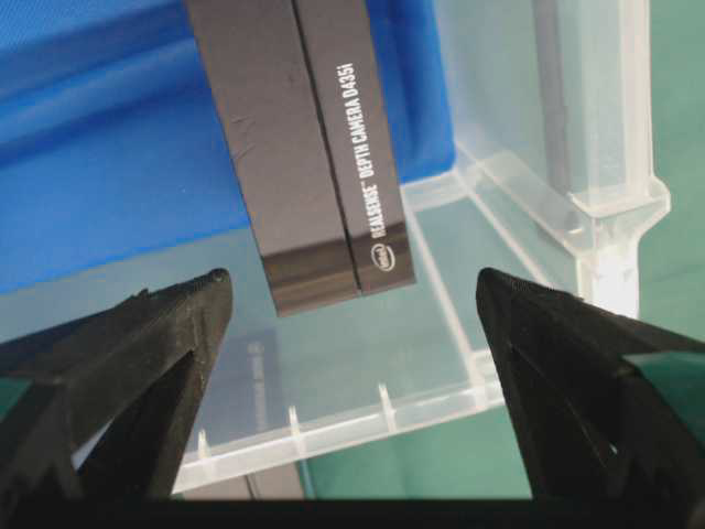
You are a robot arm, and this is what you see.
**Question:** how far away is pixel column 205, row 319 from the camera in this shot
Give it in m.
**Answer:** 0.151

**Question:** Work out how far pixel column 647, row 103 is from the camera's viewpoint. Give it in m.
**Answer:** 0.192

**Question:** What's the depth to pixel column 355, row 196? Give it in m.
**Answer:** 0.236

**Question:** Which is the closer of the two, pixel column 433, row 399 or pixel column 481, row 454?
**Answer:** pixel column 433, row 399

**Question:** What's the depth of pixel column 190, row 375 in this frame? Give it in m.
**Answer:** 0.144

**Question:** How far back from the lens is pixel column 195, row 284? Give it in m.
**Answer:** 0.148

